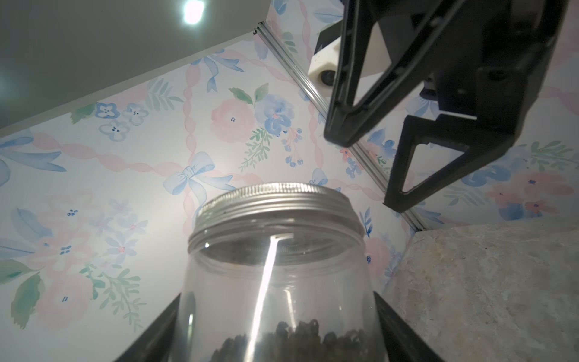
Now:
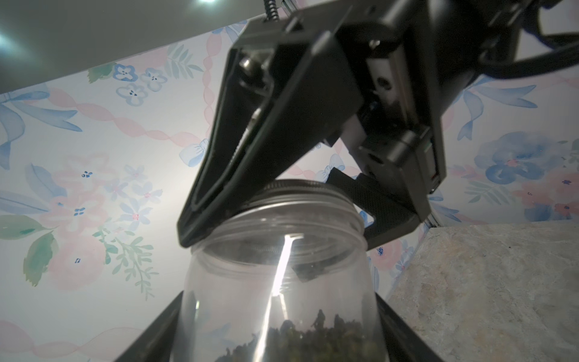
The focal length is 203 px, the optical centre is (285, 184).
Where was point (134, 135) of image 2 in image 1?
[118, 169]
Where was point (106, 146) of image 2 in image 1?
[90, 183]
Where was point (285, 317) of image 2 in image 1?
moved
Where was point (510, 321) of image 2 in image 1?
[487, 323]
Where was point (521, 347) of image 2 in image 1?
[496, 348]
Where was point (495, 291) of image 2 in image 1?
[473, 293]
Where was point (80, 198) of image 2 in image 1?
[66, 236]
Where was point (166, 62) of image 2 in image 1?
[147, 96]
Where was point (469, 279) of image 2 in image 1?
[450, 283]
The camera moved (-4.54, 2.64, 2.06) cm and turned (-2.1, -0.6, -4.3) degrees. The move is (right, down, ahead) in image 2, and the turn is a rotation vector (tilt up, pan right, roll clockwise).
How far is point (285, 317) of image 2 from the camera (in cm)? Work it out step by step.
Same point in image 1: it moved, so can't triangulate
Estimated depth ≈ 5.7 cm
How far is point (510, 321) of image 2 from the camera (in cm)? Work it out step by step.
Same point in image 1: (487, 323)
Lens distortion: small, but non-square pixels can throw off triangulation
Estimated depth ≈ 37.8 cm
